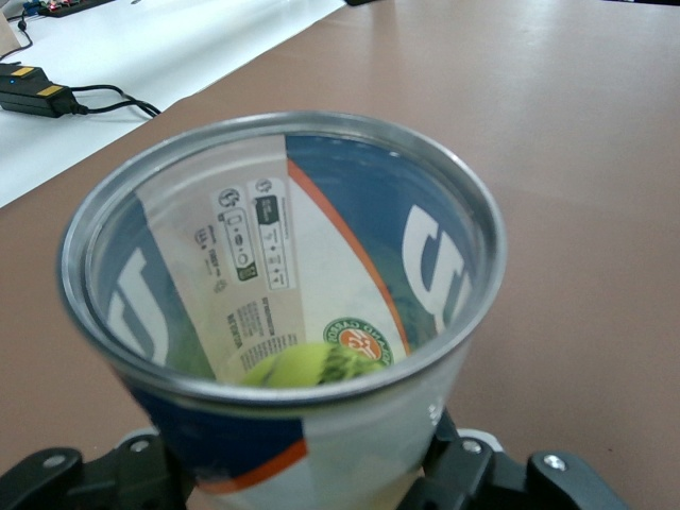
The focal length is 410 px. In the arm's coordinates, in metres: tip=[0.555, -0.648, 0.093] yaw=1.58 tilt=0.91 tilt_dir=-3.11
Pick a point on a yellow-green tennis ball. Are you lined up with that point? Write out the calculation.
Yellow-green tennis ball: at (303, 367)
Where the gripper would land if it went straight down: (330, 489)
Error right in the picture ≈ -0.008 m
Error up in the picture ≈ 0.025 m
Picture right, in the arm's axes = (cos(yaw), sin(yaw)) = (cos(1.58), sin(1.58)) = (-0.009, 1.000)
Picture up, in the arm's axes = (-sin(yaw), cos(yaw)) = (-1.000, -0.009)
Move = error right * picture right + error up * picture up = -0.008 * (-0.009, 1.000) + 0.025 * (-1.000, -0.009) = (-0.025, -0.008) m
Target = tip + move = (0.555, -0.648) + (-0.025, -0.008) = (0.530, -0.656) m
Length of the move = sqrt((-0.025)^2 + (-0.008)^2) = 0.026 m
Lined up (within 0.02 m)? 0.026 >= 0.02, so no
